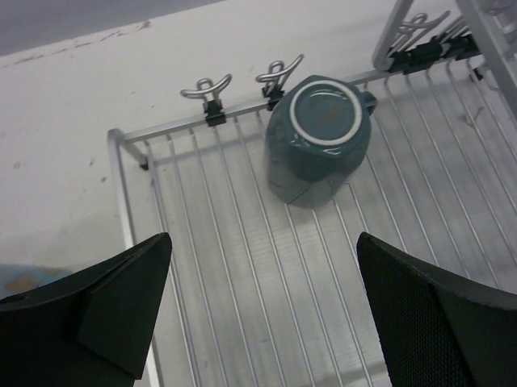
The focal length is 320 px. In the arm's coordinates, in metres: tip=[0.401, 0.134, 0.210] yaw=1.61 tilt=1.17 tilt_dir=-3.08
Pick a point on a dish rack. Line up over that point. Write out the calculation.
Dish rack: pixel (264, 304)
Where the gripper would land: (273, 268)
Error right in the picture ~ -0.009 m
Error up in the picture ~ -0.038 m
Picture right, in the arm's axes = (cos(yaw), sin(yaw)) = (cos(1.61), sin(1.61)) = (-0.039, 0.999)
Picture up, in the arm's axes = (-sin(yaw), cos(yaw)) = (-0.999, -0.039)
Move = error right * picture right + error up * picture up = -0.009 * (-0.039, 0.999) + (-0.038) * (-0.999, -0.039) = (0.038, -0.008) m
Goal = tip + move = (0.401, 0.134) + (0.038, -0.008) = (0.439, 0.126) m
Length of the move = sqrt(0.038**2 + (-0.008)**2) = 0.039 m
Already lined up (within 0.02 m)? 0.039 >= 0.02, so no
